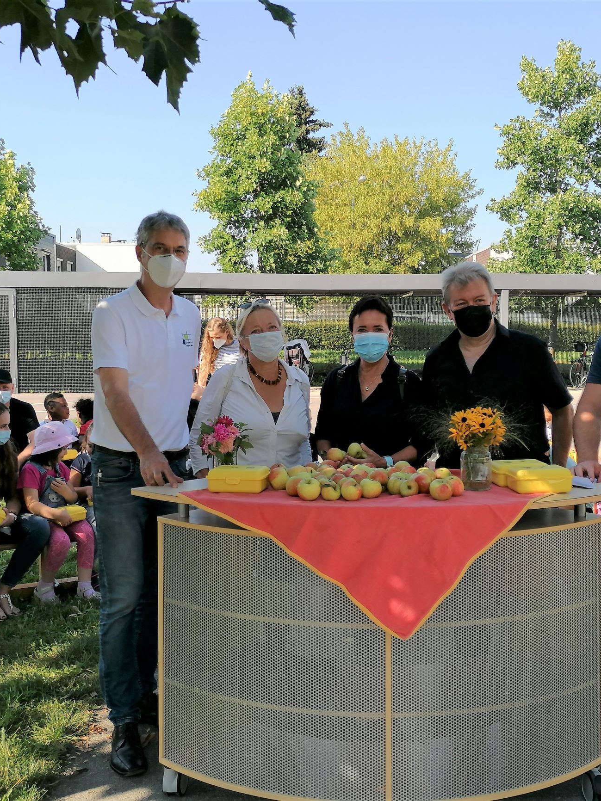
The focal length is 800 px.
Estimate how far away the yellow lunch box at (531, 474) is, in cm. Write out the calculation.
Edge pixels: (491, 477), (573, 476)
Real size ≈ 31.9 cm
Apparent size = sqrt((573 - 491)^2 + (477 - 476)^2) = 82 px
Depth = focal length * real size / apparent size = 800 * 31.9 / 82 = 311.2 cm
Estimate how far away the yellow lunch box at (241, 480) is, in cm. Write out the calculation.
Edge pixels: (206, 478), (268, 479)
Real size ≈ 25.0 cm
Apparent size = sqrt((268 - 206)^2 + (479 - 478)^2) = 62 px
Depth = focal length * real size / apparent size = 800 * 25.0 / 62 = 322.6 cm
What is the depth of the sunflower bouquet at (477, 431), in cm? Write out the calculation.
Edge pixels: (448, 430), (506, 430)
Real size ≈ 23.4 cm
Apparent size = 506 - 448 = 58 px
Depth = focal length * real size / apparent size = 800 * 23.4 / 58 = 322.8 cm
